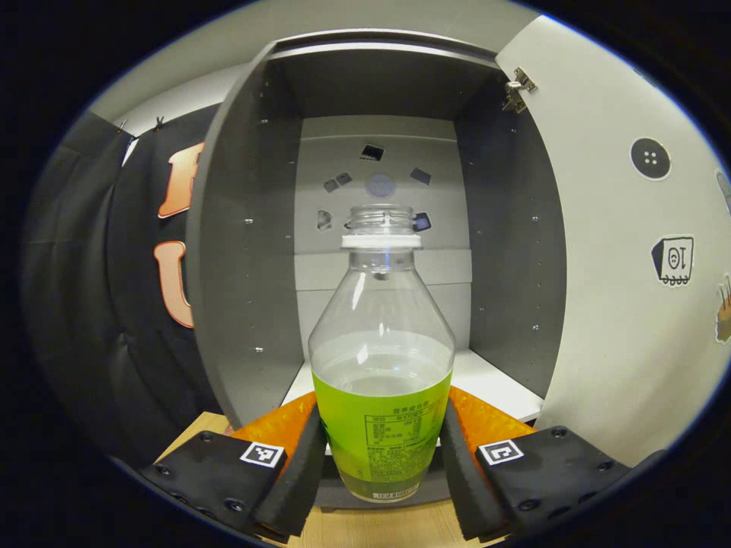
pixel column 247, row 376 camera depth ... 8.8 inches
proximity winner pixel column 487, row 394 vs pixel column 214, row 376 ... pixel column 214, row 376
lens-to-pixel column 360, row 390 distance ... 3.2 inches
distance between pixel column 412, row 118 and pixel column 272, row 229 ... 18.4 inches
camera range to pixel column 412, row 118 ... 19.2 inches
